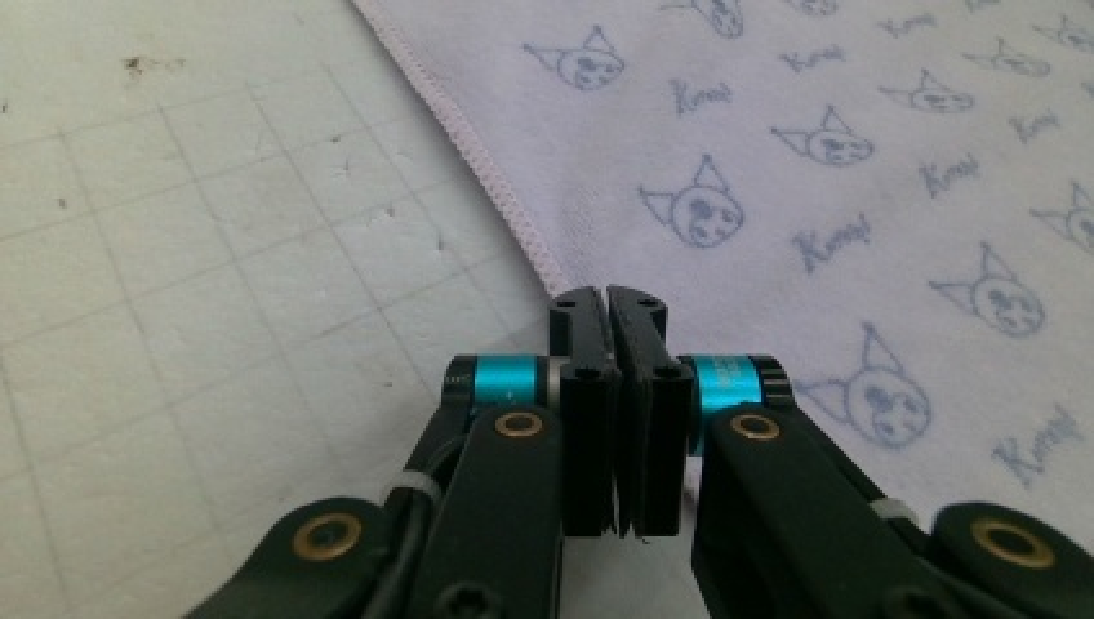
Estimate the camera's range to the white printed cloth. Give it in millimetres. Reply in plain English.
The white printed cloth is at a depth of 161mm.
